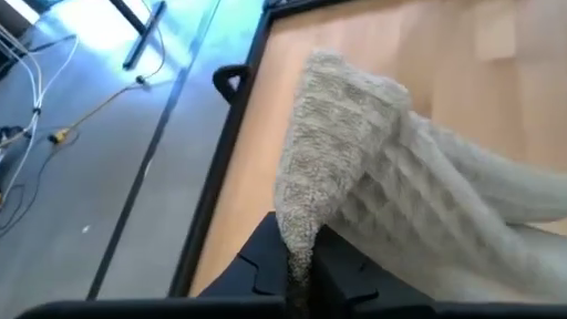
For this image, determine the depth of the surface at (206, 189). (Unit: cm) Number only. 53.0
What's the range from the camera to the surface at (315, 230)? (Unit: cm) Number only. 9.0
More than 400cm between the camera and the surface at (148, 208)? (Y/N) N
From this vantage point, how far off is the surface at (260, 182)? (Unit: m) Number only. 0.515
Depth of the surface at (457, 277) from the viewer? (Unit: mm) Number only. 128
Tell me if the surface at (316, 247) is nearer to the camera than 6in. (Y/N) Y
